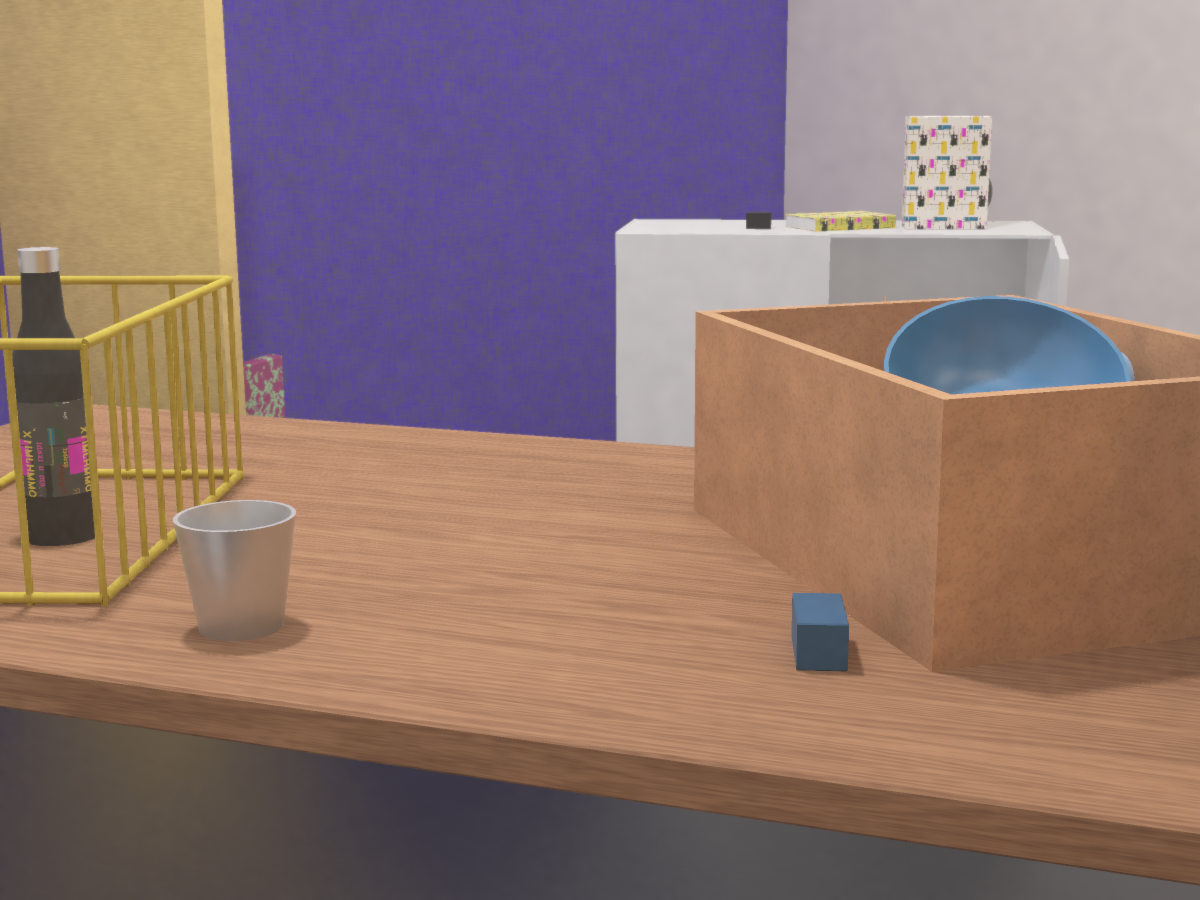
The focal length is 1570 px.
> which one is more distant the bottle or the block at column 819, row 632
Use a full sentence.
Of the bottle and the block at column 819, row 632, the one farther from the camera is the bottle.
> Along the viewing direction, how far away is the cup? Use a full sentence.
The cup lies at roughly 100.3 cm from the camera.
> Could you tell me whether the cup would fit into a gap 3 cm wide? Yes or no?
No.
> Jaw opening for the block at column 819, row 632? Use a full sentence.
The block at column 819, row 632 is roughly 3.5 cm across.
